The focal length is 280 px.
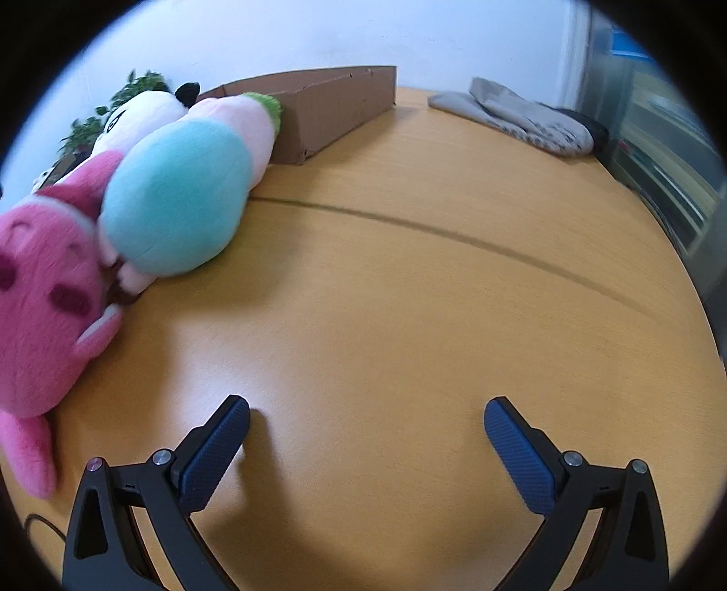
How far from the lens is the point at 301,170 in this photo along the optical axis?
0.258m

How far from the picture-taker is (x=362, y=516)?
0.092 metres

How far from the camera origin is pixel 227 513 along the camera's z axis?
0.088m

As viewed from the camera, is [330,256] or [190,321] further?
[330,256]

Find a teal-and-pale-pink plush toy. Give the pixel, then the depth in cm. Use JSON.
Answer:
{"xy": [181, 196], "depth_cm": 12.1}

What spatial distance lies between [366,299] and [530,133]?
0.460m

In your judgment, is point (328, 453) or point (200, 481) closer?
point (200, 481)

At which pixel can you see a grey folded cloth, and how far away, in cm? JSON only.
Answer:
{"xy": [522, 116], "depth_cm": 36.0}

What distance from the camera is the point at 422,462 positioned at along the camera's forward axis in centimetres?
10.6

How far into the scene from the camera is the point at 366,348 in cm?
14.0

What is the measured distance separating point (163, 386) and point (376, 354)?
0.395 ft

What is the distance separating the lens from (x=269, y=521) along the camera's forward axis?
0.088 meters

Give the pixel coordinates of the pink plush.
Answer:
(45,291)

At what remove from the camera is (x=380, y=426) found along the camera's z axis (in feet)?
0.380

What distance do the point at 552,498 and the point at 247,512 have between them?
0.376 ft

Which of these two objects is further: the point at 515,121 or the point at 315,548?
the point at 515,121

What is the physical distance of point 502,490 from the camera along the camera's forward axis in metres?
0.094

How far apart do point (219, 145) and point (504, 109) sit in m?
0.509

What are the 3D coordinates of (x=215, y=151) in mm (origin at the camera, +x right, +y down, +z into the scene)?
(-90, -97, 129)

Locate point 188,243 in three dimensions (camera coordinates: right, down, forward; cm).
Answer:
(-10.6, -4.1, 14.0)
